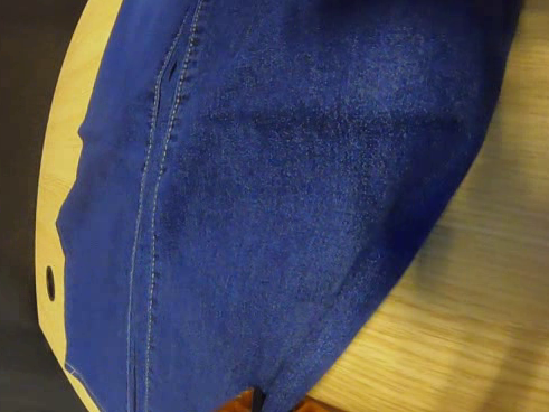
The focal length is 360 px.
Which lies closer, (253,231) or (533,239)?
(533,239)

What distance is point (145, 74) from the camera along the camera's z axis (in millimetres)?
254

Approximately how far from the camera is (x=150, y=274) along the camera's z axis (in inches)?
8.56

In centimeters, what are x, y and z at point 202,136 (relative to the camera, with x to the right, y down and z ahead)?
(-3.7, -4.2, 18.2)

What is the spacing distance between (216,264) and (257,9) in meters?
0.152

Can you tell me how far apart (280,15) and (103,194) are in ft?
0.755

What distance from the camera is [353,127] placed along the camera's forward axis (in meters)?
0.123

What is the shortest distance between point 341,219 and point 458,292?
0.050 meters

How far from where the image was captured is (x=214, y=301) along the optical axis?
169 mm

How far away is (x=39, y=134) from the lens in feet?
1.971

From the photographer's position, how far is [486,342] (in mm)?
85

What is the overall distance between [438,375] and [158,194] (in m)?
0.187

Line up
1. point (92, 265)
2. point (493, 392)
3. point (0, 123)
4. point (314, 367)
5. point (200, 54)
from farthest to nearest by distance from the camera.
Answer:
1. point (0, 123)
2. point (92, 265)
3. point (200, 54)
4. point (314, 367)
5. point (493, 392)

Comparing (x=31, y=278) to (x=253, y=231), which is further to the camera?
(x=31, y=278)

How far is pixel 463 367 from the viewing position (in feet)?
0.288

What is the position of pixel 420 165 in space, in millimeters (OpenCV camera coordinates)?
(46, -15, 105)

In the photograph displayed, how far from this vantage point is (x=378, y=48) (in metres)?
0.115
